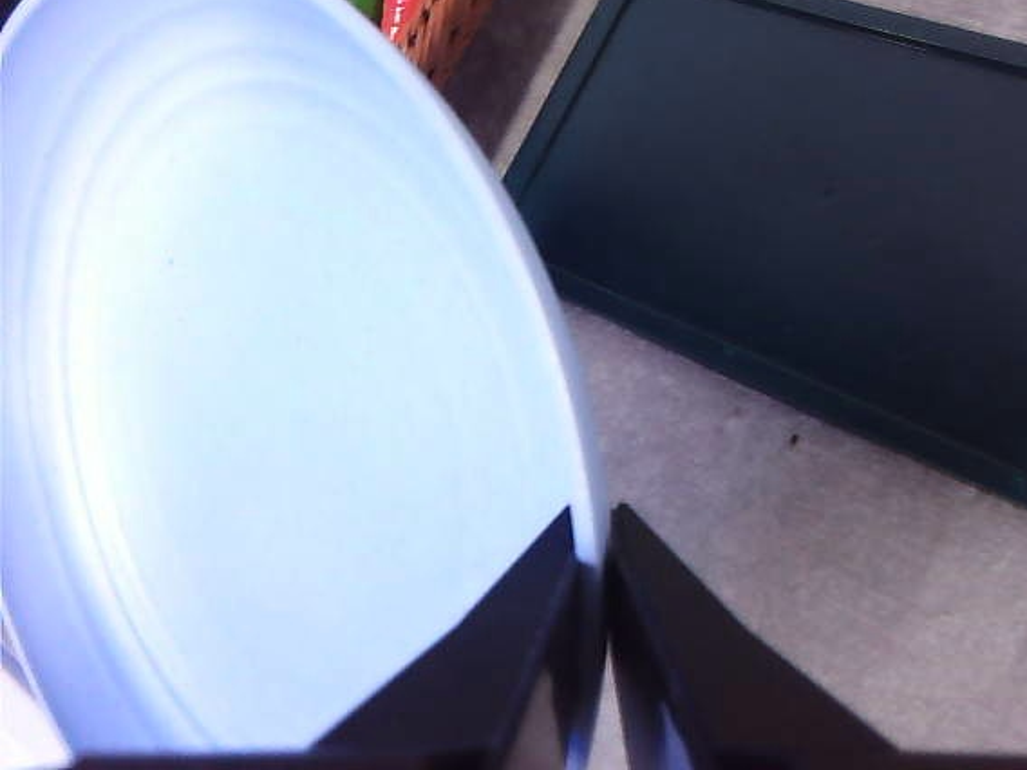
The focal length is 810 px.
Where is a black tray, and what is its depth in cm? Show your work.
Pixel: (886, 217)
Endpoints: (804, 409), (902, 16)
Apparent span = sqrt((902 - 804)^2 + (409 - 16)^2) = 405 px
Actual span ≈ 16.8 cm
Distance = focal length * actual span / apparent span = 810 * 16.8 / 405 = 33.6 cm
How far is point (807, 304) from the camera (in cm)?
31.7
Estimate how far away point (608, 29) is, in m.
0.380
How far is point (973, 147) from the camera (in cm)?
31.3
